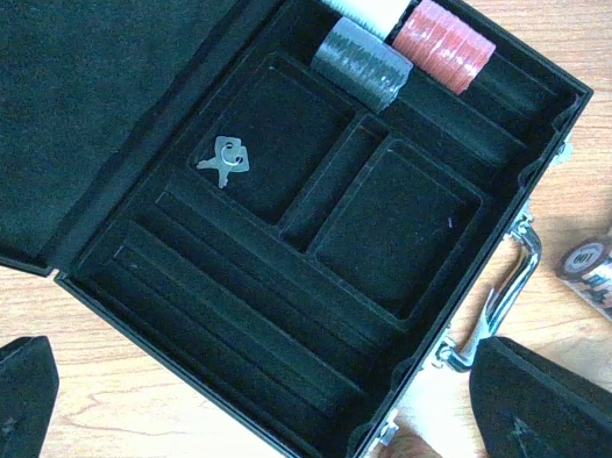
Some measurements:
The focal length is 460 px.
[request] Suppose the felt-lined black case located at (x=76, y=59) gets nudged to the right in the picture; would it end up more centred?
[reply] Yes.
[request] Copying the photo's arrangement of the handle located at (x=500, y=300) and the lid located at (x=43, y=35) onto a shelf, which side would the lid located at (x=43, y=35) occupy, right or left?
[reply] Left.
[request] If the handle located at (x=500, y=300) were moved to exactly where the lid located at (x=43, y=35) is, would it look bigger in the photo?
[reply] Yes.
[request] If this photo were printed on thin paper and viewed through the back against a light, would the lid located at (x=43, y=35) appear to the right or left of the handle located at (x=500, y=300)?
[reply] Right.
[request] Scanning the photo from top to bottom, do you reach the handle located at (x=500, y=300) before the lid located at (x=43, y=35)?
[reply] No.
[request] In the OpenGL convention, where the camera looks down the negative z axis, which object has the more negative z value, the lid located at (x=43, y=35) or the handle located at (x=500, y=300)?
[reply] The handle.
